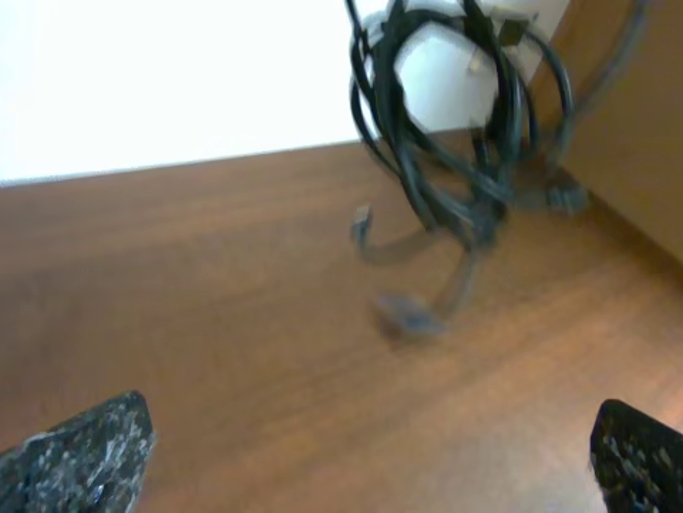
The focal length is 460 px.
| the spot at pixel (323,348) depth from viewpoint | 530 millimetres |
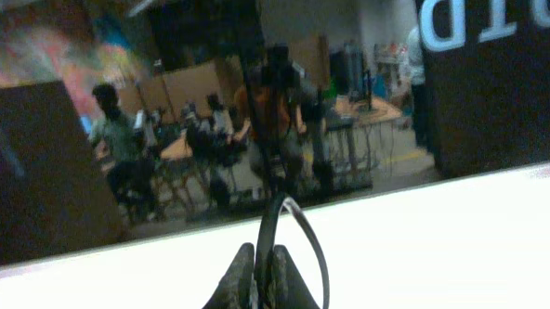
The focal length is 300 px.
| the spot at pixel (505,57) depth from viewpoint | 438 millimetres |
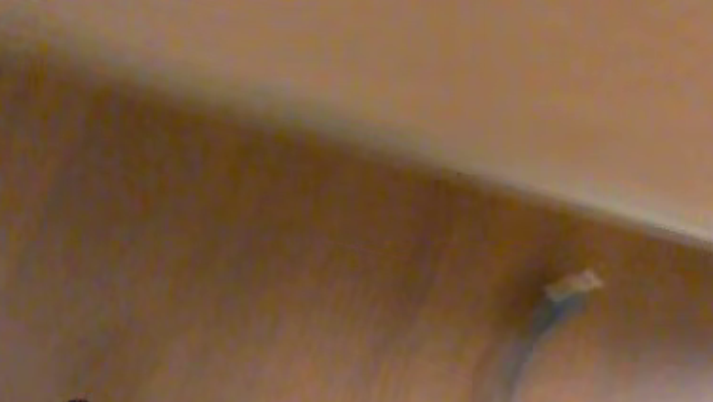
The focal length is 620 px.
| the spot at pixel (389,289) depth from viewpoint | 377 millimetres |
